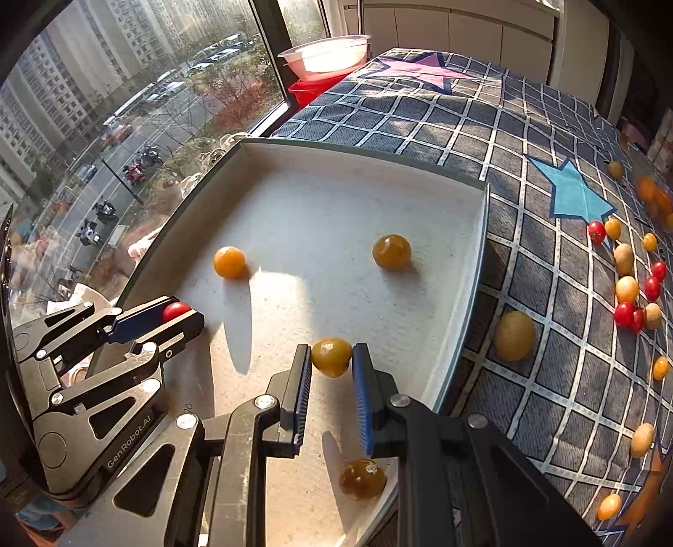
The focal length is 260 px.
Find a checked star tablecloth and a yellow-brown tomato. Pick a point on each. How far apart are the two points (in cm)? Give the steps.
Checked star tablecloth: pixel (525, 139), depth ≈ 19.5 cm
Yellow-brown tomato: pixel (332, 357), depth ≈ 11.1 cm
Gap across the image ≈ 29.9 cm
Depth gap = 19.5 - 11.1 = 8.4 cm
Distance = √(gap across the image² + depth gap²) = √(29.9² + 8.4²) = 31.1 cm
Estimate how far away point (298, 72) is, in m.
0.78
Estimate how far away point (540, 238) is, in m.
0.14
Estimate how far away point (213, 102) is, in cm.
82.5
